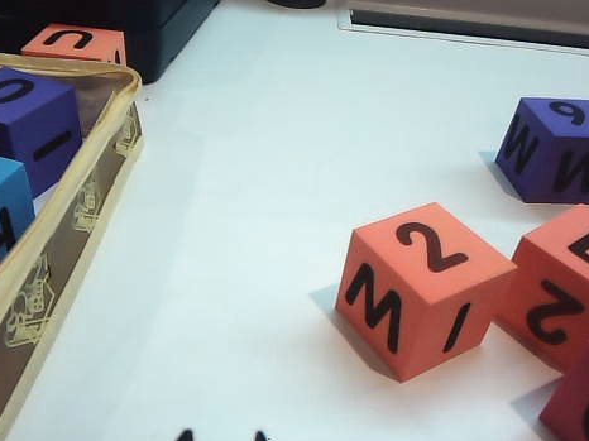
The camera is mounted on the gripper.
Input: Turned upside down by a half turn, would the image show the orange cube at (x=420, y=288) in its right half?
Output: no
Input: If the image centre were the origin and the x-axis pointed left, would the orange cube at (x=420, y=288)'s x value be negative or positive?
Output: negative
